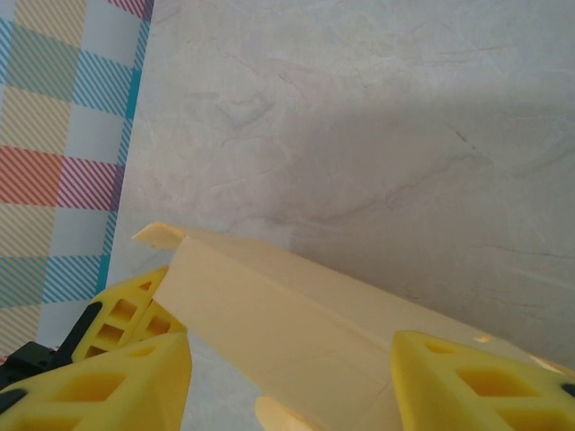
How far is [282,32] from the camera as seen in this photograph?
1.172 ft

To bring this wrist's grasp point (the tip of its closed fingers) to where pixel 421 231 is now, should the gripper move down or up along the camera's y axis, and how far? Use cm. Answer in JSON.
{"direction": "up", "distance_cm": 2.5}

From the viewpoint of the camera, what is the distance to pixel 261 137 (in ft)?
1.207

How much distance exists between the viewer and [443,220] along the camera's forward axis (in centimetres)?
24.0

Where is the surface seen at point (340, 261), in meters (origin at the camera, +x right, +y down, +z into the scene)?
(0.048, 0.037, 0.293)

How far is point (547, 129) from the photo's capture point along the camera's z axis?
0.668ft

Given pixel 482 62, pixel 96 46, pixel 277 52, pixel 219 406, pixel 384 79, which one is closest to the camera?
pixel 482 62

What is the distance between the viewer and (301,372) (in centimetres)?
11.6

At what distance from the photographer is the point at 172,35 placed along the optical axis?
1.678ft

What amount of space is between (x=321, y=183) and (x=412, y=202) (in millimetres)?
85

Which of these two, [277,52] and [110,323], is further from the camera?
[277,52]

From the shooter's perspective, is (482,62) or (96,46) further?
(96,46)

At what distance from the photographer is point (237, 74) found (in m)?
0.402

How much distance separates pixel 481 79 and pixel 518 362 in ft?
0.707

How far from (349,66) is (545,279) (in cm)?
21.4

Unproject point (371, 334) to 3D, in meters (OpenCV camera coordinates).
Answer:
(0.029, 0.039, 0.115)

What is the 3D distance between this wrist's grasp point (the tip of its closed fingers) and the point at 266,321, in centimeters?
4.4

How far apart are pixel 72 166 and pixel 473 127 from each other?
1.975ft

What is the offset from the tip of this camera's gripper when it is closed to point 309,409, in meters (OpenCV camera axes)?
(0.006, 0.024, 0.014)

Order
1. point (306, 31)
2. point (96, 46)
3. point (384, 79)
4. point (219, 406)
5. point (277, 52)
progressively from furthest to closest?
point (96, 46) → point (219, 406) → point (277, 52) → point (306, 31) → point (384, 79)

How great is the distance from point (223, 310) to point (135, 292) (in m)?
0.058

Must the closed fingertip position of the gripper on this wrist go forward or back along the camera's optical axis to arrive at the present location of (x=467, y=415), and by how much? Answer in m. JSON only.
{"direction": "back", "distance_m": 0.038}

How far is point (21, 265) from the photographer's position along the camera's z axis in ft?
1.868

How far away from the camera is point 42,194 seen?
22.40 inches

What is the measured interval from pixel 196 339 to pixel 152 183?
0.238 metres

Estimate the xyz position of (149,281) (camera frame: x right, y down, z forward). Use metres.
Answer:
(-0.069, 0.034, 0.183)
